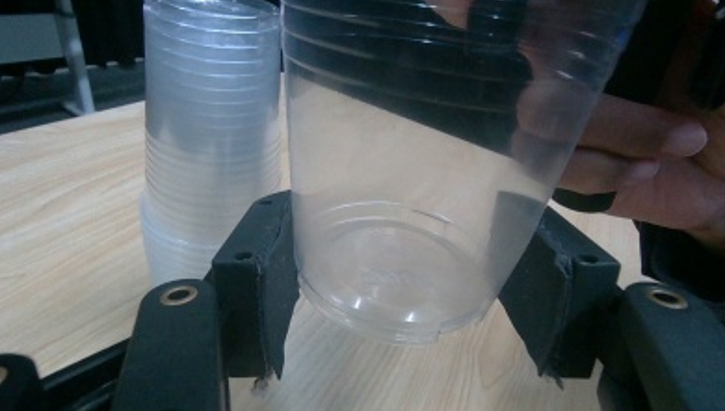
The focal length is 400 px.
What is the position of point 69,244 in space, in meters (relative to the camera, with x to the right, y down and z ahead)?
(-0.208, 0.028, 0.281)

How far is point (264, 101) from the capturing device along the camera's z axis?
165 mm

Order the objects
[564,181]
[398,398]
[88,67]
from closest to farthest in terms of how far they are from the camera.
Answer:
[564,181]
[398,398]
[88,67]

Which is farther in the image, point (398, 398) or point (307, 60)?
point (398, 398)

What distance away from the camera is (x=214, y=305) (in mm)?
66

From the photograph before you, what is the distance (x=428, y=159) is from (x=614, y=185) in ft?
0.357

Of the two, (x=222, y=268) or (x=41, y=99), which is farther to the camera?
(x=41, y=99)

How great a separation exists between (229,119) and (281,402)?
0.153 metres

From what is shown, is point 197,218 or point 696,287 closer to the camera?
point 197,218

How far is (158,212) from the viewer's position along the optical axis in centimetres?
17.3

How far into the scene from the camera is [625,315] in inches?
2.71

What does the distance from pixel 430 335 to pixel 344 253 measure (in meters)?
0.026

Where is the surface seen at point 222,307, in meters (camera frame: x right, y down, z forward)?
(-0.026, 0.019, 0.073)

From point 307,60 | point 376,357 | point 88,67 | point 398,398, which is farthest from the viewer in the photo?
point 88,67

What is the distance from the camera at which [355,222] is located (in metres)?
0.073

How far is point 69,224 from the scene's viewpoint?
11.69 inches

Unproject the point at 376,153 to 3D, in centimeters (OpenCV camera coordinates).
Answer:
(0.2, -0.8, 6.4)

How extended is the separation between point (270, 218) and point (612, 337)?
0.071 meters

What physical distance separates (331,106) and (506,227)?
37 mm

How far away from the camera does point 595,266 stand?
0.243 ft

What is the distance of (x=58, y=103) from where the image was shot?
1673 millimetres

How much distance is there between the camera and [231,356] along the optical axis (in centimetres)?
7.7
